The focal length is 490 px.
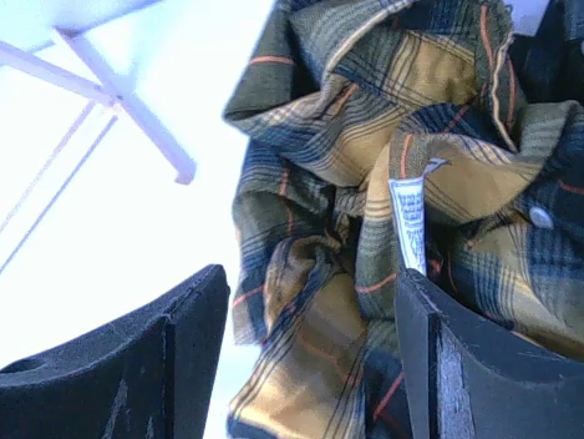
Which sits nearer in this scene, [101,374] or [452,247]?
[101,374]

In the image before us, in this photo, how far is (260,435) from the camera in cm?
21.3

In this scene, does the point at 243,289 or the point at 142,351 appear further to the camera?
the point at 243,289

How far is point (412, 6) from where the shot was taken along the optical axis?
0.183 metres

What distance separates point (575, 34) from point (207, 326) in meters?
0.182

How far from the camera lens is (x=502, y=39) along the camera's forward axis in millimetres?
174

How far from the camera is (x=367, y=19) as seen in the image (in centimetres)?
17.9

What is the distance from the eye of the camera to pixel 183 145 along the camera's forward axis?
523 millimetres

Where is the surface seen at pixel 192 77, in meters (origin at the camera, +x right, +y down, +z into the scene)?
(-0.105, -0.151, 0.528)

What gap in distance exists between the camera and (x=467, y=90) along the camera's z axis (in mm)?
218

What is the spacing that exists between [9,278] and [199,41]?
0.361 meters

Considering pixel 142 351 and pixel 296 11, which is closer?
pixel 142 351

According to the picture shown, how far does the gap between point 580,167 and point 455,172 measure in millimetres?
46

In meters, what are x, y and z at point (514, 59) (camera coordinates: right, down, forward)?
(0.104, -0.075, 0.220)

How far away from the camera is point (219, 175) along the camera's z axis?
50.0 cm

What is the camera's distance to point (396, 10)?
177mm

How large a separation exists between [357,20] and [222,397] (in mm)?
387

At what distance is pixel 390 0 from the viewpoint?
178mm

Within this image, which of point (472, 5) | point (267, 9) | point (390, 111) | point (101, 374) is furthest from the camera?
point (267, 9)

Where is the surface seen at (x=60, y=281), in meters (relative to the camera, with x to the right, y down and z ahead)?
(-0.261, 0.070, 0.573)

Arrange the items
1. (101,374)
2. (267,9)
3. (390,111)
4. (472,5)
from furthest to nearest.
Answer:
(267,9) → (390,111) → (472,5) → (101,374)

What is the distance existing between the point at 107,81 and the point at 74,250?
193 millimetres

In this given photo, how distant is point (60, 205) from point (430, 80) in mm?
496
